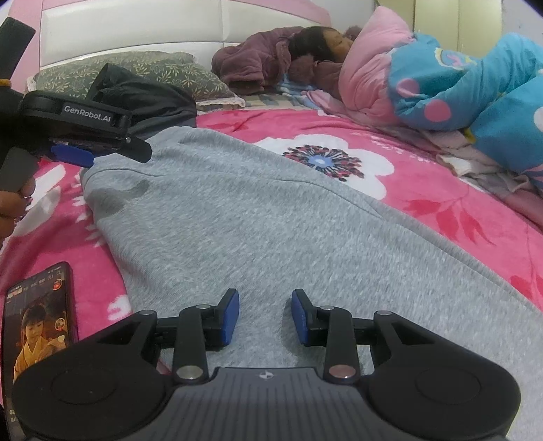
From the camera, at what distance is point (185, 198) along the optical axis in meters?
0.229

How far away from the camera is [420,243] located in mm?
201

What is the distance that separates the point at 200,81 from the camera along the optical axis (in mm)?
546

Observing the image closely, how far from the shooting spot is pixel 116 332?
71 mm

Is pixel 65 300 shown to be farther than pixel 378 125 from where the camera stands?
No

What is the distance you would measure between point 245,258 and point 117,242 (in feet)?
0.335

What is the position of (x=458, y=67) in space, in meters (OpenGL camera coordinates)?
(0.428, 0.356, -0.399)

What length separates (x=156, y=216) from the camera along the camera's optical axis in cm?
20.3

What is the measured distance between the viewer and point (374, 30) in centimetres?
56.1

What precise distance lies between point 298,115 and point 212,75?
0.821 feet

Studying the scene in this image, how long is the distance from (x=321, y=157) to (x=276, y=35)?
25.98 inches

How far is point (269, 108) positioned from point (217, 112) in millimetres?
170

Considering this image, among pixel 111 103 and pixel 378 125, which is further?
pixel 378 125

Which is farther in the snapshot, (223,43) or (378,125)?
(223,43)

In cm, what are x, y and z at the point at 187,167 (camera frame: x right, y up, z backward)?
(-9.2, 6.0, -27.2)

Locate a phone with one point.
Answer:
(42, 317)

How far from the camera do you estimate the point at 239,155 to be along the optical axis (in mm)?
297

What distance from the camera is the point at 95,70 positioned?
0.387 m
